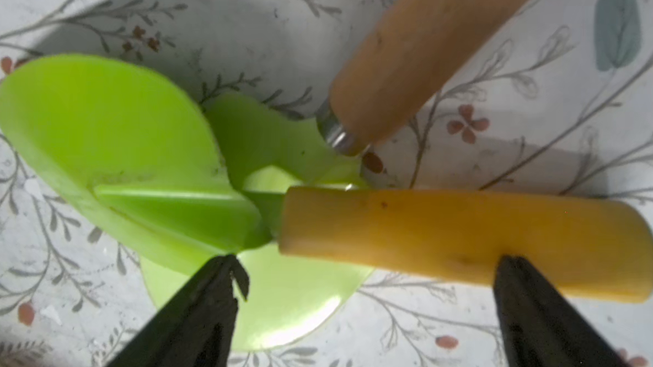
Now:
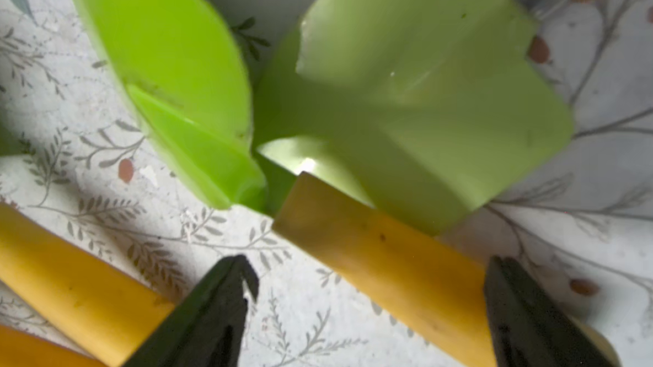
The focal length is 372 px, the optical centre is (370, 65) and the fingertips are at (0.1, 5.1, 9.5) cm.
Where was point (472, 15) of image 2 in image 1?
[308, 153]
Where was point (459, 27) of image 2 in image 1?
[303, 160]
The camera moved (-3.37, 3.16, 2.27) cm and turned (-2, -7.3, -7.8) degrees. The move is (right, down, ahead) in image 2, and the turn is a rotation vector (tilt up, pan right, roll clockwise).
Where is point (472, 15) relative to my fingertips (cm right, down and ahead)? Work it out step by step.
In image 1: (308, 153)
Lens distortion: small
Without the rotation = (308, 153) rotated by (2, 7.3, 7.8) degrees = (346, 132)
Disparity in x = 346 − 472 = -126 px
Pixels from centre = 346 − 370 = -24 px
Depth = (focal length × move right − pixels from centre × move ahead) ÷ disparity = (372 × (-3.37) − (-24) × 2.27) ÷ (-126) = (-1253.64 − (-54.48)) ÷ (-126) = -1199.16 ÷ (-126) = 9.5 cm
Right of the camera = (x − centre x) × depth ÷ focal length = (472 − 370) × 9.5 ÷ 372 = 2.6 cm
Down from the camera = (y − centre y) × depth ÷ focal length = (15 − 65) × 9.5 ÷ 372 = -1.3 cm
From the fingertips = (right, down, depth) − fingertips = (2.6, -1.3, 9.5) − (0.1, 5.1, 9.5) = (2.5, -6.4, 0.0) cm
Is that point where the fingertips would close? no
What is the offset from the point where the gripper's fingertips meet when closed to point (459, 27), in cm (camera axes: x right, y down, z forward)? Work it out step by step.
In image 1: (303, 160)
Lens distortion: small
Without the rotation = (303, 160) rotated by (2, 7.3, 7.8) degrees = (340, 138)
Disparity in x = 340 − 459 = -119 px
Pixels from centre = 340 − 370 = -30 px
Depth = (focal length × move right − pixels from centre × move ahead) ÷ disparity = (372 × (-3.37) − (-30) × 2.27) ÷ (-119) = (-1253.64 − (-68.1)) ÷ (-119) = -1185.54 ÷ (-119) = 10.0 cm
Right of the camera = (x − centre x) × depth ÷ focal length = (459 − 370) × 10.0 ÷ 372 = 2.4 cm
Down from the camera = (y − centre y) × depth ÷ focal length = (27 − 65) × 10.0 ÷ 372 = -1.0 cm
From the fingertips = (right, down, depth) − fingertips = (2.4, -1.0, 10.0) − (0.1, 5.1, 9.5) = (2.3, -6.1, 0.5) cm
Is that point where the fingertips would close? no
